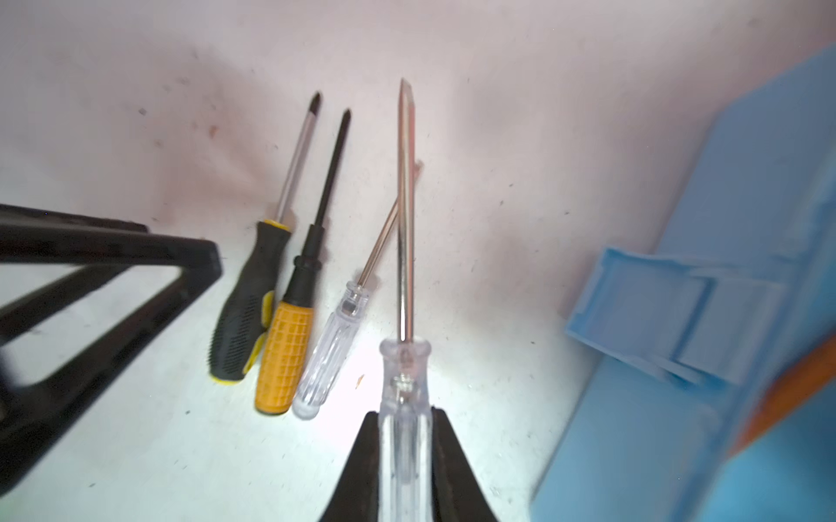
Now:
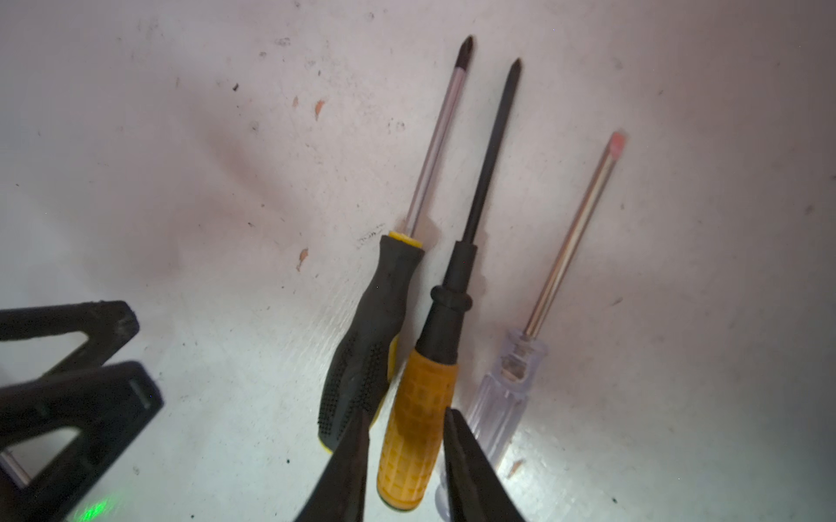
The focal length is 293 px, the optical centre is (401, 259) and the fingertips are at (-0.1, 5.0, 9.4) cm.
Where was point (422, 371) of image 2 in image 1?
[283, 312]
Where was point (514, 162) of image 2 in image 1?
[349, 174]
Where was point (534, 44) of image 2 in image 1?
[358, 101]
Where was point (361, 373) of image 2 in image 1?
[240, 316]
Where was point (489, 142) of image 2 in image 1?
[332, 160]
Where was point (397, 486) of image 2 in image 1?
[265, 396]
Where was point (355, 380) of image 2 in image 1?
[235, 322]
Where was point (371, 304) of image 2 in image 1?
[249, 269]
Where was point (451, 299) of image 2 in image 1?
[307, 262]
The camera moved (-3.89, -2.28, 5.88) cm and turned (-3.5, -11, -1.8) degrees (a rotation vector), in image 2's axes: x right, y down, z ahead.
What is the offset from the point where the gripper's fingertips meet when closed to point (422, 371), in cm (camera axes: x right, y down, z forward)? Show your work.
In image 1: (283, 312)
Lens distortion: small
Without the rotation = (283, 312) rotated by (3.5, 11, 1.8) degrees = (344, 289)
Shift in y = 289 - 371 = -82 px
Pixels from centre = 289 - 259 = 30 px
Depth = (focal length · move down - pixels from centre · move ahead) / shift = (293 · (-2.28) - 30 · 5.88) / (-82) = (-668.04 - 176.4) / (-82) = -844.44 / (-82) = 10.3 cm
Right of the camera ≈ 0.7 cm
Down from the camera ≈ 3.7 cm
Offset = (right, down, depth) - fingertips = (0.7, 3.7, 10.3) - (-0.1, 5.0, 9.4) = (0.8, -1.3, 0.9) cm
Would the fingertips close on that exact spot? maybe
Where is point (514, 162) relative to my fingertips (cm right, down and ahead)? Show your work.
In image 1: (349, 174)
Lens distortion: small
Without the rotation = (349, 174) rotated by (3.5, 11, 1.8) degrees = (408, 155)
Shift in x = 408 - 514 = -106 px
Pixels from centre = 408 - 401 = 7 px
Depth = (focal length · move right - pixels from centre · move ahead) / shift = (293 · (-3.89) - 7 · 5.88) / (-106) = (-1139.77 - 41.16) / (-106) = -1180.93 / (-106) = 11.1 cm
Right of the camera ≈ 4.3 cm
Down from the camera ≈ -3.4 cm
Offset = (right, down, depth) - fingertips = (4.3, -3.4, 11.1) - (-0.1, 5.0, 9.4) = (4.4, -8.4, 1.7) cm
Would the fingertips close on that exact spot? no
